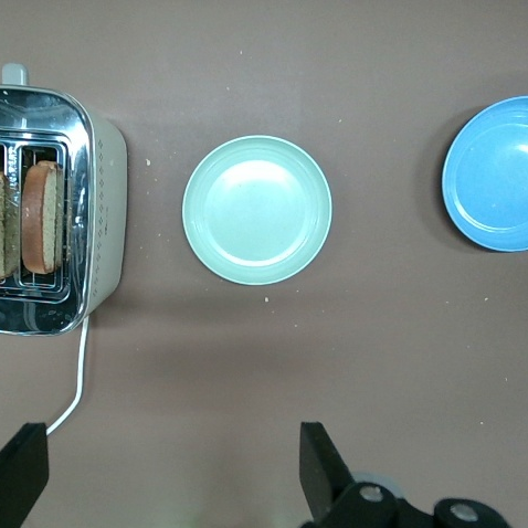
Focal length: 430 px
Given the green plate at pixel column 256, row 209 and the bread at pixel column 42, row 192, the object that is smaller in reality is the bread.
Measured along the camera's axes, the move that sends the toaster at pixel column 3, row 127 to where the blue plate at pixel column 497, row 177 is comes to 58.5 cm right, 1.2 cm down and 16.1 cm forward.
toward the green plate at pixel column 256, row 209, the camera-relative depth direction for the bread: farther
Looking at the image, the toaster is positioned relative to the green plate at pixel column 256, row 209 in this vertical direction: up.
